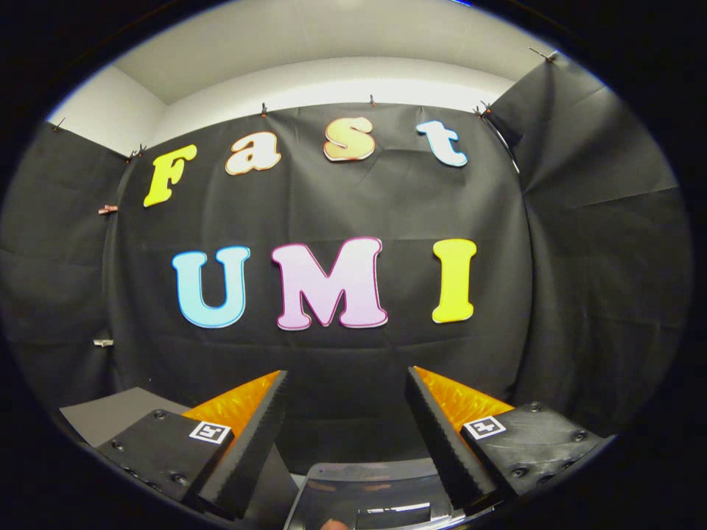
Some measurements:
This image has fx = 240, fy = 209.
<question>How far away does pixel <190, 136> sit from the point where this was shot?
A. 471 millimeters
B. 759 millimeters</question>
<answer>B</answer>
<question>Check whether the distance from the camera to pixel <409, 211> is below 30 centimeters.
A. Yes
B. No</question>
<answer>B</answer>
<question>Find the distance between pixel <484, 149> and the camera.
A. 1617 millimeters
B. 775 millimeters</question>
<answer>B</answer>
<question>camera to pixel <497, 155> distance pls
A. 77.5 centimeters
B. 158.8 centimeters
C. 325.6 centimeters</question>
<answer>A</answer>
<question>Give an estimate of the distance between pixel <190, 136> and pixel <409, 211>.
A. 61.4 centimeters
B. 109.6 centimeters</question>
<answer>B</answer>
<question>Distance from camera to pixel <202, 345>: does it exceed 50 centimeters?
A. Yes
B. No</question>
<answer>A</answer>
